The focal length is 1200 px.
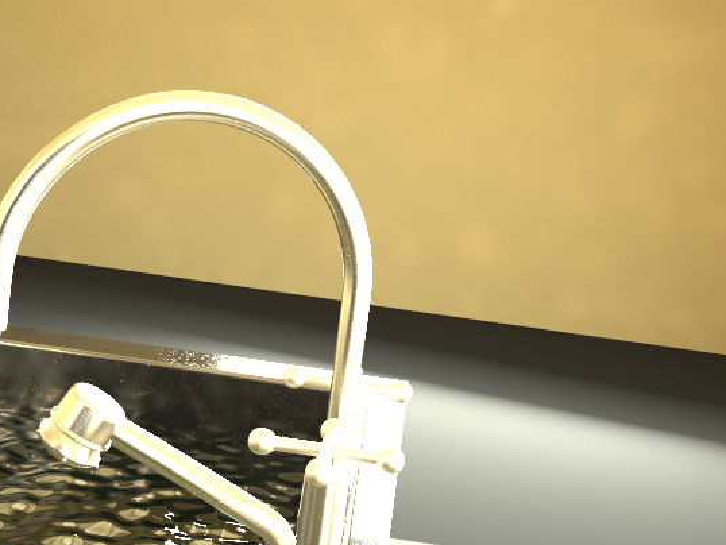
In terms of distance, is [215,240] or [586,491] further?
[215,240]

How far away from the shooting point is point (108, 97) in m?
6.02

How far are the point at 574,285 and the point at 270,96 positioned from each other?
5.89 ft

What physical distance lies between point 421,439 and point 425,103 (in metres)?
2.32

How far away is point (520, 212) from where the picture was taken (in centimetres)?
597

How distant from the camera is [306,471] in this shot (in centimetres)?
74

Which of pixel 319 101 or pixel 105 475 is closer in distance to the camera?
pixel 105 475

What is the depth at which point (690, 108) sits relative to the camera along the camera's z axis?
5825mm

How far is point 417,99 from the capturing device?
19.4 ft

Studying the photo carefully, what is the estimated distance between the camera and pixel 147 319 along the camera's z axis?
522 centimetres

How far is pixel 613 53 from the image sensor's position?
5.80 metres

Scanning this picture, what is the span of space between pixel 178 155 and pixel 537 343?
2.02 m

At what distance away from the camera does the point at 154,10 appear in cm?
593

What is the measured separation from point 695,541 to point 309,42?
3.33 m

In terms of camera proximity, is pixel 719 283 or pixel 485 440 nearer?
pixel 485 440

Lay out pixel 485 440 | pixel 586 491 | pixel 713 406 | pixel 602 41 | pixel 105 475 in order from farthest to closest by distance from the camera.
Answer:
pixel 602 41 → pixel 713 406 → pixel 485 440 → pixel 586 491 → pixel 105 475

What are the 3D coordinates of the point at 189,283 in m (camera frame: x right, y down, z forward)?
(-0.87, 0.05, 6.04)

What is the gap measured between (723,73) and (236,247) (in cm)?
258

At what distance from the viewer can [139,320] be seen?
204 inches

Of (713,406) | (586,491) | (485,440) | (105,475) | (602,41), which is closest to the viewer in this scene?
(105,475)

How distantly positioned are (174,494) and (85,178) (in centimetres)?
469

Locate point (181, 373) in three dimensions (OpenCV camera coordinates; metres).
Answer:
(-0.27, 0.15, 1.82)

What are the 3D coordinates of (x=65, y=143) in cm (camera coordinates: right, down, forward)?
(-18, -8, 74)
